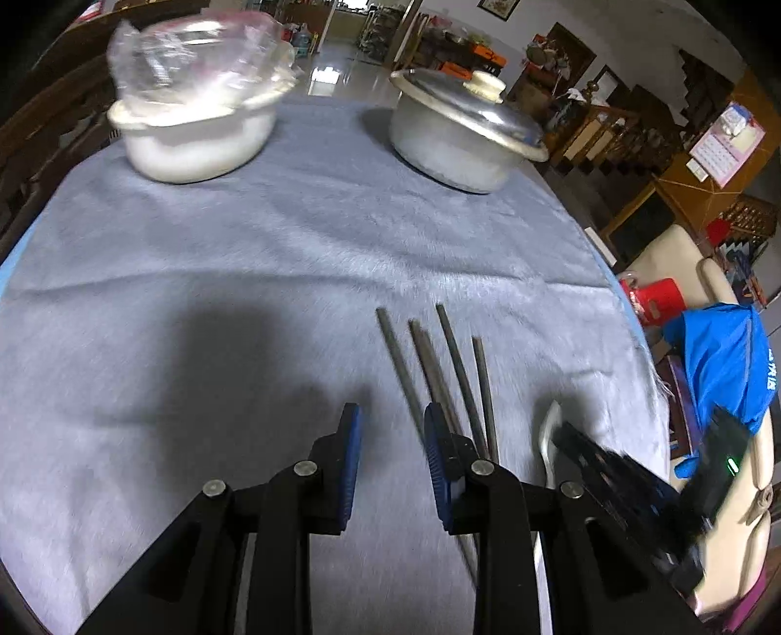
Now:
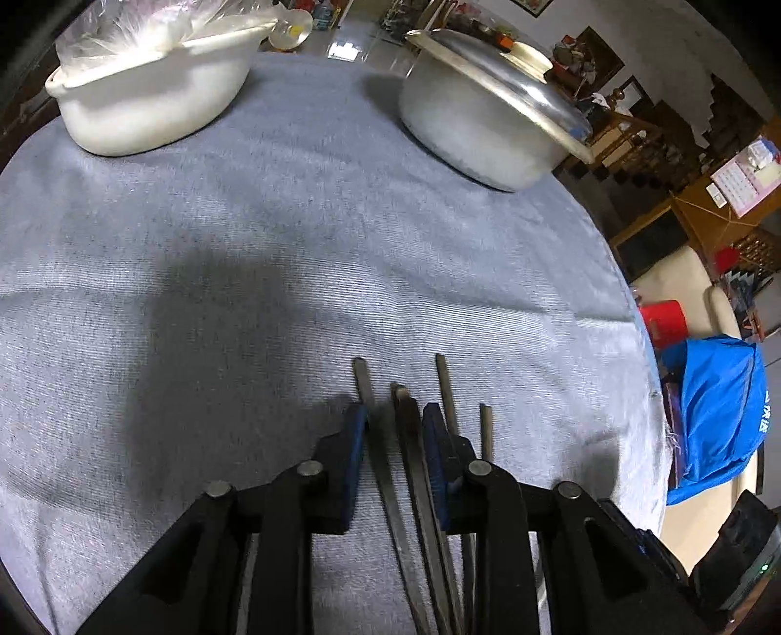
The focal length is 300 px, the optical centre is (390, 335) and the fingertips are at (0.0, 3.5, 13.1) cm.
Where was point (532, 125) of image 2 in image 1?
[490, 142]
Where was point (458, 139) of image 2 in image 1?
[438, 159]
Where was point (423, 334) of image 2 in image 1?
[426, 291]
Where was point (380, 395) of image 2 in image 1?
[400, 328]
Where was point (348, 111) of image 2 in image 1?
[354, 144]
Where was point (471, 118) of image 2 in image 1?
[445, 142]
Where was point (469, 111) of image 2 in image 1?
[443, 136]
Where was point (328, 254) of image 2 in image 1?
[358, 245]
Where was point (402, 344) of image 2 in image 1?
[413, 297]
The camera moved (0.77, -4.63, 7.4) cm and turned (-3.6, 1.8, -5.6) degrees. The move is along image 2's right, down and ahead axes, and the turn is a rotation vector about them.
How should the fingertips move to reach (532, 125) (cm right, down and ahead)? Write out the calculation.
Match in image 1: (490, 142)
Lens distortion: too large to triangulate
Depth by eye ≈ 17.5 cm
Right of the camera ≈ 11.3 cm
Down from the camera ≈ -16.6 cm
From the fingertips = (right, down, depth) − fingertips = (11.3, -16.6, 17.5) − (0.0, 3.5, 13.1) = (11.3, -20.1, 4.4) cm
If I closed now, would that point be between the fingertips? no
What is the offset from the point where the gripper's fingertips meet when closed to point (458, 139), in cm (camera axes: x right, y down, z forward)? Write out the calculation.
Match in image 1: (438, 159)
Lens distortion: too large to triangulate
Depth by eye ≈ 21.6 cm
Right of the camera ≈ 6.0 cm
Down from the camera ≈ -17.0 cm
From the fingertips = (right, down, depth) − fingertips = (6.0, -17.0, 21.6) − (0.0, 3.5, 13.1) = (6.0, -20.5, 8.5) cm
If I closed now, would that point be between the fingertips? no
